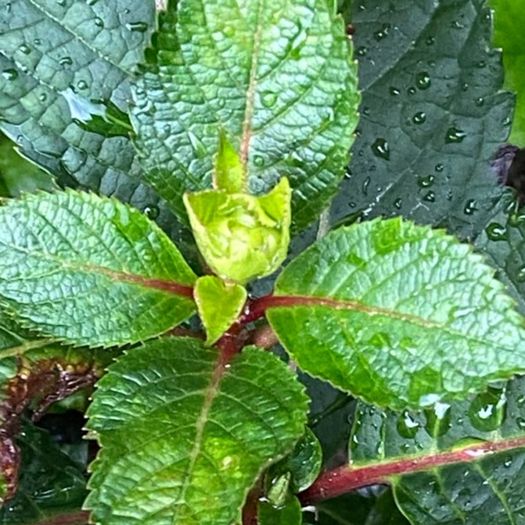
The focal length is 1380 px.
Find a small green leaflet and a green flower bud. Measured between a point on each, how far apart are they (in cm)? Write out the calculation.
Small green leaflet: at (80, 266), depth ≈ 31.3 cm
Green flower bud: at (239, 223), depth ≈ 29.9 cm
Offset in the image plane ≈ 3.7 cm
Depth offset = 31.3 - 29.9 = 1.4 cm
Distance = sqrt(offset in the image plane^2 + depth offset^2) = sqrt(3.7^2 + 1.4^2) = 4.0 cm
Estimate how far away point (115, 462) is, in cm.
30.2
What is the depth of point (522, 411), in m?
0.363
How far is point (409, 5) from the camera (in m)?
0.399
